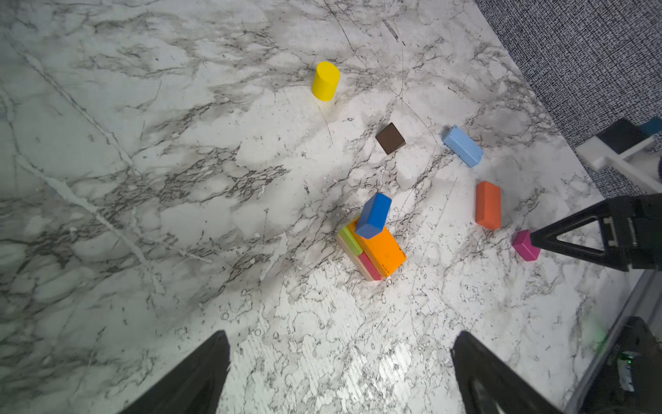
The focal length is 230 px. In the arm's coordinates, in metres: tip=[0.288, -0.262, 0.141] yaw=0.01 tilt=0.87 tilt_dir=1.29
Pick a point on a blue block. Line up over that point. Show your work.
Blue block: pixel (374, 215)
Spot straight below the gripper: (291, 322)
Offset right in the picture: about 0.052 m
Offset up in the picture: about 0.079 m
Picture right, in the arm's axes = (cos(yaw), sin(yaw)) = (cos(0.01), sin(0.01)) = (1.000, 0.010)
Picture up, in the arm's axes = (-sin(yaw), cos(yaw)) = (-0.010, 1.000)
Move = offset right * picture right + offset up * picture up = 0.052 * (1.000, 0.010) + 0.079 * (-0.010, 1.000) = (0.051, 0.080) m
Target = tip + move = (0.288, -0.262) + (0.051, 0.080) = (0.339, -0.182) m
Length of the move = sqrt(0.051^2 + 0.080^2) = 0.095 m
Lined up before moving (within 0.02 m)? 0.095 >= 0.02, so no
